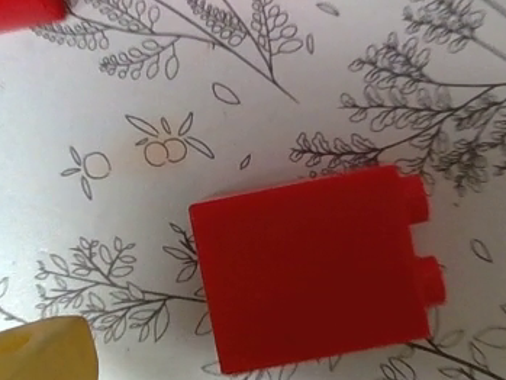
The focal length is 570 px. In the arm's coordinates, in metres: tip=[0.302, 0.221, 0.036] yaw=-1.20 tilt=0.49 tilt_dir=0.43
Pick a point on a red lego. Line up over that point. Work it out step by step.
Red lego: pixel (312, 270)
Where the gripper would land: (319, 329)
Error right in the picture ~ -0.001 m
Error up in the picture ~ 0.010 m
Picture right, in the arm's axes = (cos(yaw), sin(yaw)) = (cos(-1.20), sin(-1.20)) = (0.362, -0.932)
Picture up, in the arm's axes = (-sin(yaw), cos(yaw)) = (0.932, 0.362)
Move = error right * picture right + error up * picture up = -0.001 * (0.362, -0.932) + 0.010 * (0.932, 0.362) = (0.009, 0.005) m
Goal = tip + move = (0.302, 0.221) + (0.009, 0.005) = (0.311, 0.226) m
Distance to move = sqrt(0.009**2 + 0.005**2) = 0.010 m
Lined up before moving (within 0.02 m)? 0.010 < 0.02, so yes
